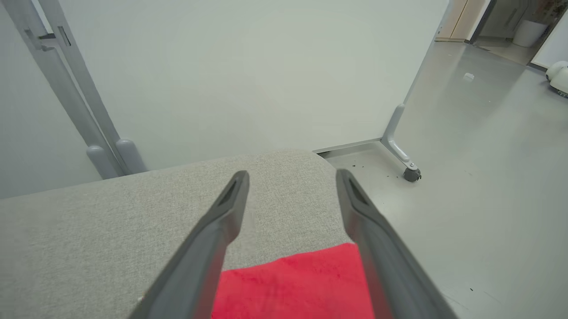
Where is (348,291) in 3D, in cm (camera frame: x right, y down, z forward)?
(5.9, 12.2, 19.8)

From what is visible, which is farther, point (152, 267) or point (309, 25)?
point (309, 25)

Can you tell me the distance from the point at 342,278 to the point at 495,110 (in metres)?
1.970

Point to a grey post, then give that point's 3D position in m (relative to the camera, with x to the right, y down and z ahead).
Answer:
(72, 91), at (-0.445, -0.143, 0.441)

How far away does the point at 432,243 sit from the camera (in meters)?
0.700

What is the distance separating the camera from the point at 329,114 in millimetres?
765

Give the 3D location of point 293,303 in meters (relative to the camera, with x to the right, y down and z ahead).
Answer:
(0.008, 0.125, 0.185)

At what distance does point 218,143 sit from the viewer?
2.194 feet

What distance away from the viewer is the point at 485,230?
747 millimetres

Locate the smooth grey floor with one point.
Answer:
(488,200)

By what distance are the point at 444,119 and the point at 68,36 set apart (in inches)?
66.16

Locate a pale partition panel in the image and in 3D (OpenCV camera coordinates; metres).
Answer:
(248,75), at (-0.092, -0.218, 0.570)

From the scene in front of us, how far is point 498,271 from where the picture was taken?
0.637m

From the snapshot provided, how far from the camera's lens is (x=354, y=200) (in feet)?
0.290

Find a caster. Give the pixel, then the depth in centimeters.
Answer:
[410,174], 90.4 centimeters

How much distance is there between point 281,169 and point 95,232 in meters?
0.248

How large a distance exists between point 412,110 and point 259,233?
1464mm

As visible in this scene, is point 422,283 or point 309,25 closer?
point 422,283

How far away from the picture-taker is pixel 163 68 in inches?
19.12

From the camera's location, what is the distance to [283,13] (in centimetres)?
50.5
